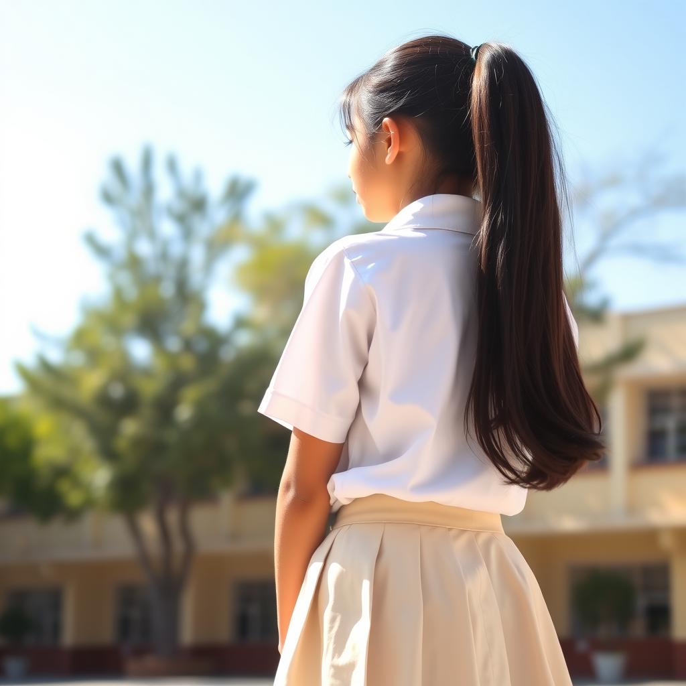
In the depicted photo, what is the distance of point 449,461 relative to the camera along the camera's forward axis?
57.8 inches

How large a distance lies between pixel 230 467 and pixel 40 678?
7.69 m

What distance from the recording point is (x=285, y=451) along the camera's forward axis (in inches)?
858

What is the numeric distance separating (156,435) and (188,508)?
2.44 meters

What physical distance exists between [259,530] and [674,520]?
8.96 metres

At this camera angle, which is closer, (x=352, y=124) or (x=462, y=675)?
(x=462, y=675)

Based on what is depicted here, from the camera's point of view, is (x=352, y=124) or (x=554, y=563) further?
(x=554, y=563)

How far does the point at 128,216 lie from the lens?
2134 cm

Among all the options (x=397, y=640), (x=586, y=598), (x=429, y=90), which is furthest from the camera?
(x=586, y=598)

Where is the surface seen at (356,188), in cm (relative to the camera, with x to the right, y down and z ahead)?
(2, -23, 167)

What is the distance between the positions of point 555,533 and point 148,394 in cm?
790

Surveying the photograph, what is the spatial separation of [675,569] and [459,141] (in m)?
18.6

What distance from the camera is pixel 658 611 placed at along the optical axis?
63.1ft

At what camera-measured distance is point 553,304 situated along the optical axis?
153 cm

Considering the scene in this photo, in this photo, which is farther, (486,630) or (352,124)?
(352,124)

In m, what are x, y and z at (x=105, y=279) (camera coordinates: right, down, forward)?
(-4.54, -1.22, 21.02)

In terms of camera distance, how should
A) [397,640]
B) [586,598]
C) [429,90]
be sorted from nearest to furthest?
[397,640] < [429,90] < [586,598]

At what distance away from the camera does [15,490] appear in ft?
80.8

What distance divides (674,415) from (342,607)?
19.3m

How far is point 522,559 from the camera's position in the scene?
153 centimetres

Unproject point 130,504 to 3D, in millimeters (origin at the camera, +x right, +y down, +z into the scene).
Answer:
(-4018, 3066, 20812)

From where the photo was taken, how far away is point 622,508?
1939cm

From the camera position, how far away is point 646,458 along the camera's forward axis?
19.8 meters
